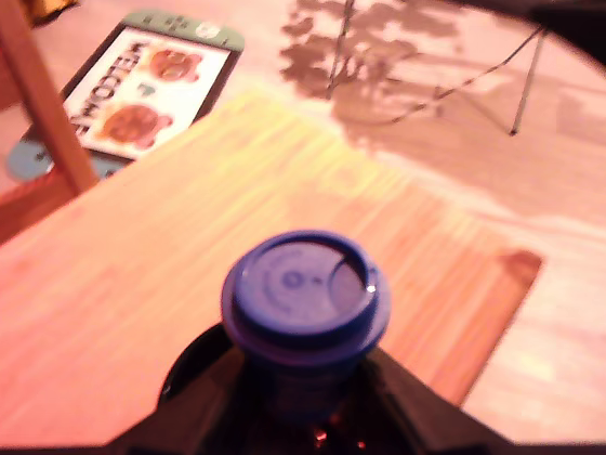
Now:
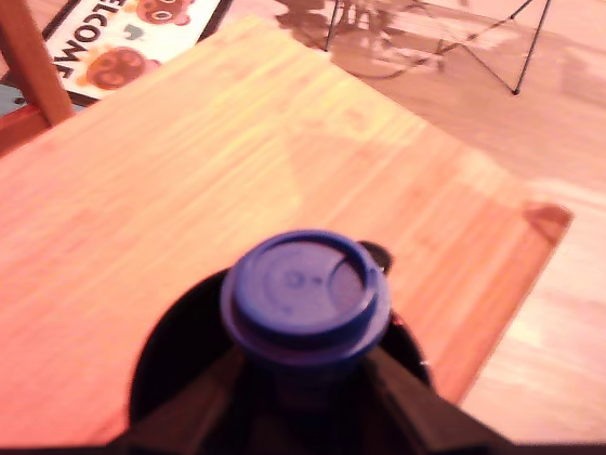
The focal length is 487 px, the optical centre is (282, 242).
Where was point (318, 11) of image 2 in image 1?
[319, 64]
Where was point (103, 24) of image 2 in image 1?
[117, 83]
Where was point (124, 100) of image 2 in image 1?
[141, 170]
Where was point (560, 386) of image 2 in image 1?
[572, 422]
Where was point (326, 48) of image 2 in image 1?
[328, 97]
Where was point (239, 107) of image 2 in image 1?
[244, 170]
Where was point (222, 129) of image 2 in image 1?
[229, 190]
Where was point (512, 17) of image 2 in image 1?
[505, 63]
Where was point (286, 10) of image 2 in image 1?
[289, 64]
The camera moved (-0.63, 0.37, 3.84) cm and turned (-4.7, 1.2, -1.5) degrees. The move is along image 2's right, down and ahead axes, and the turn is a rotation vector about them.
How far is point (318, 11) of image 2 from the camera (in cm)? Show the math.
In image 1: (319, 64)
Lens distortion: small
Corrected for the turn = (319, 64) rotated by (4.7, -1.2, 1.5) degrees = (315, 18)
Shift in y = 18 - 11 = 7 px, too small to triangulate
Depth ≈ 160.6 cm
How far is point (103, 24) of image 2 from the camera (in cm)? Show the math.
In image 1: (117, 83)
Lens distortion: small
Corrected for the turn = (117, 83) rotated by (4.7, -1.2, 1.5) degrees = (105, 31)
Shift in y = 31 - 24 = 7 px, too small to triangulate
Depth ≈ 141.3 cm
